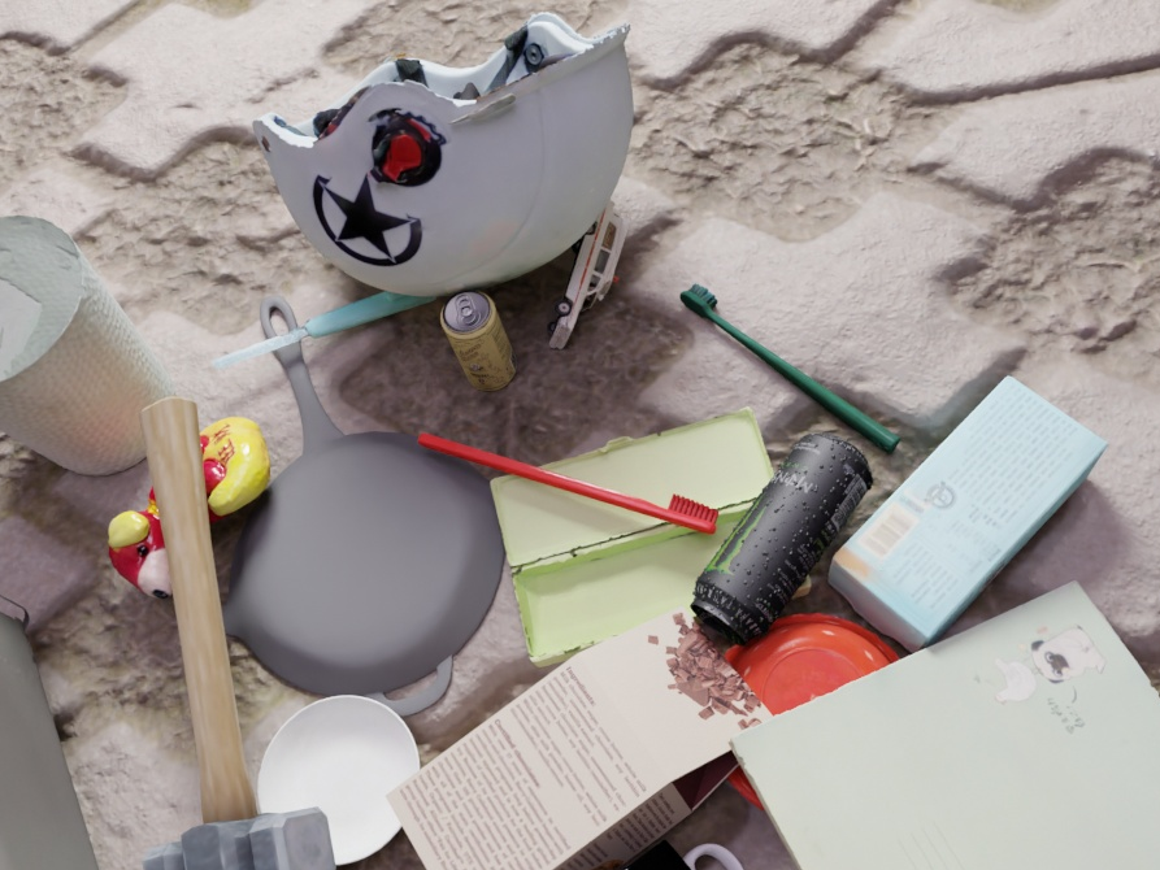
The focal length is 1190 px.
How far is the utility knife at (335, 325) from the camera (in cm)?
88.8
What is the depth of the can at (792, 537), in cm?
73.0
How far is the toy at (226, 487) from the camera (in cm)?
82.6
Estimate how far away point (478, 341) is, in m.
0.815
